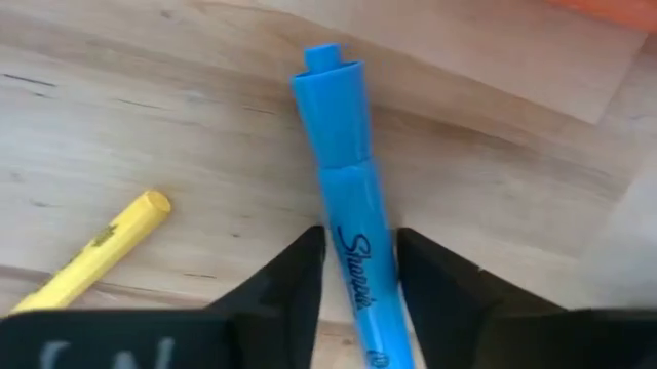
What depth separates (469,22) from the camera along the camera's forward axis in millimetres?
78

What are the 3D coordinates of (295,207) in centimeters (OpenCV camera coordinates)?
(-1.0, 0.6, 9.3)

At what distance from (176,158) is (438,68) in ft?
0.23

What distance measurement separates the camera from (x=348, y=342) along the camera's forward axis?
0.12 m

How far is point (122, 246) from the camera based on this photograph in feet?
0.28

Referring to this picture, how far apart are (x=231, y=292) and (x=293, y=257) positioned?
0.78 inches

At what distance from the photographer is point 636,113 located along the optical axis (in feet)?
0.30

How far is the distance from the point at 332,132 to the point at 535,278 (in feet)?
0.30

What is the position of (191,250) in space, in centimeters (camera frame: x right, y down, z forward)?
(-4.0, 1.8, 9.5)

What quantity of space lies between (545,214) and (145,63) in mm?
118

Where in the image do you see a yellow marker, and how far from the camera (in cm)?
(98, 246), 8.5 cm

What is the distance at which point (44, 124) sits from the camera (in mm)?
78

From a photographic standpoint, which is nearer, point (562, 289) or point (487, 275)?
point (487, 275)

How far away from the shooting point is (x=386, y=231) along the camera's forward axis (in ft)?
0.29

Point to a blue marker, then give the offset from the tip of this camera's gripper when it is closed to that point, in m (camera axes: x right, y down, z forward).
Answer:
(344, 195), offset (-0.007, -0.017, -0.029)

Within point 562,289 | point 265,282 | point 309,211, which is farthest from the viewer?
point 562,289

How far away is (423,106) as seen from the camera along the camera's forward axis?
0.279 feet

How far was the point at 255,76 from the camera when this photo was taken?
78 mm
